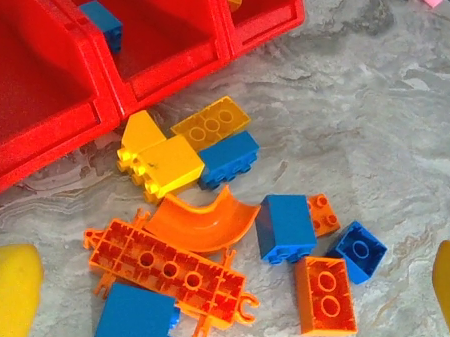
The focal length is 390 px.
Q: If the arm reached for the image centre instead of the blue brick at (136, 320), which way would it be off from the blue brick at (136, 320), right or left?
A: right
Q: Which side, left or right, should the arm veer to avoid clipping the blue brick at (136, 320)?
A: right
